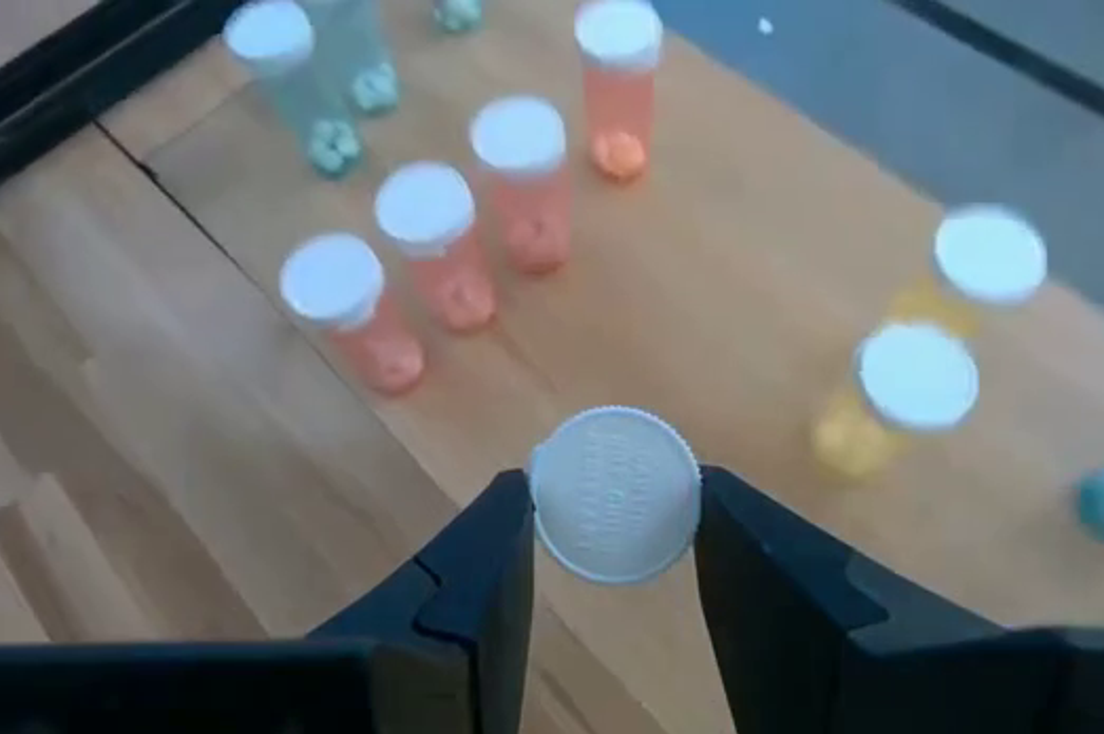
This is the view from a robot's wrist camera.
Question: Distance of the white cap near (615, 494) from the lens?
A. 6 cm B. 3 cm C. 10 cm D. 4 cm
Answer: C

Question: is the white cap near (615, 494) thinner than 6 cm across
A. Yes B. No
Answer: A

